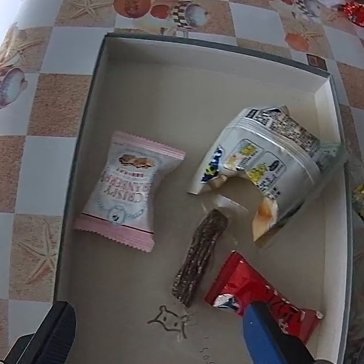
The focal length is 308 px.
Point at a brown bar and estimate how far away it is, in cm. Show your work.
Position in the image: (201, 257)
Opposite edges: (178, 300), (219, 211)
Span in pixels = sqrt((219 - 178)^2 + (300 - 211)^2) = 98 px
Actual span: about 7.0 cm
Distance = focal length * actual span / span in pixels = 308 * 7.0 / 98 = 22.0 cm
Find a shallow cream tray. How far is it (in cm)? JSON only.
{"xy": [86, 148], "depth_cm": 21.5}
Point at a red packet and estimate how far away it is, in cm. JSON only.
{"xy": [243, 282], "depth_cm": 20.5}
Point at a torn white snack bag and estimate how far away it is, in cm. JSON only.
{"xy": [266, 167], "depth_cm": 17.6}
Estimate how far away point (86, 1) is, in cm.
26.2
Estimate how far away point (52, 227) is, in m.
0.219
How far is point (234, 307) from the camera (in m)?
0.204
